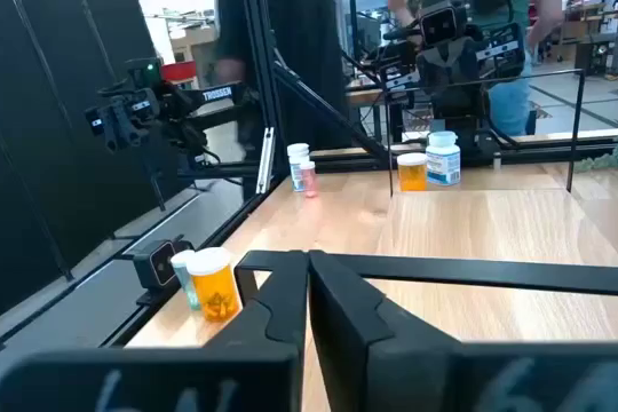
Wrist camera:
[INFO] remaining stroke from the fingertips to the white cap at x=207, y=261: 23.8 cm.
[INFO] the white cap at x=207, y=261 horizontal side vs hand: Left.
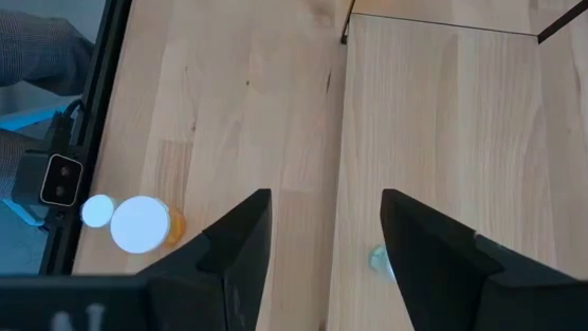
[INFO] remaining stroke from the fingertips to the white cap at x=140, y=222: 14.0 cm.
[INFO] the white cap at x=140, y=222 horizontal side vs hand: Left.
